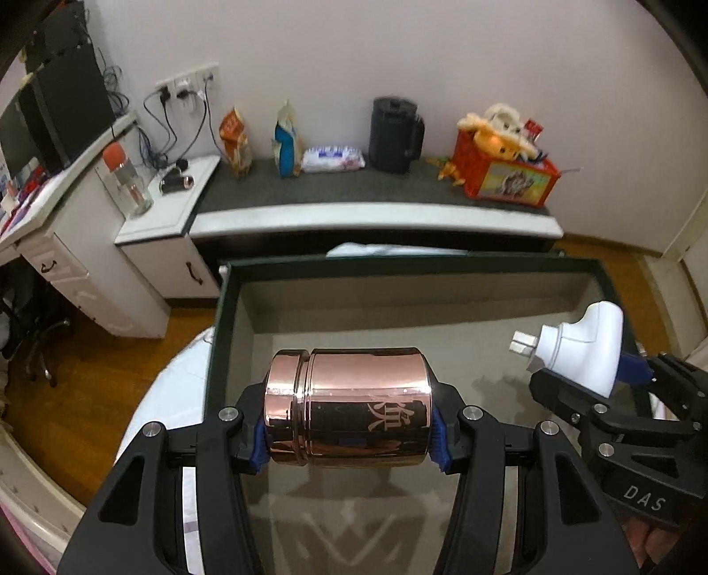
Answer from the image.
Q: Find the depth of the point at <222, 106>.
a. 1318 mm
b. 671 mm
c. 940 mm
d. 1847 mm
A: b. 671 mm
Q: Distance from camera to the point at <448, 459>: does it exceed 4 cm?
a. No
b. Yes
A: b. Yes
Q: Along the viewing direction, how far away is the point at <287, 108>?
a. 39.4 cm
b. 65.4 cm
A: b. 65.4 cm
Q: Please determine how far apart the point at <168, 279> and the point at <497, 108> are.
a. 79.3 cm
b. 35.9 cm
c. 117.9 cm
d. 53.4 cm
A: c. 117.9 cm
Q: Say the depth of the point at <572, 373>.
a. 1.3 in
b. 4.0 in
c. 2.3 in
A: b. 4.0 in
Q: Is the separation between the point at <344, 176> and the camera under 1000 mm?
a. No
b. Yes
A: b. Yes
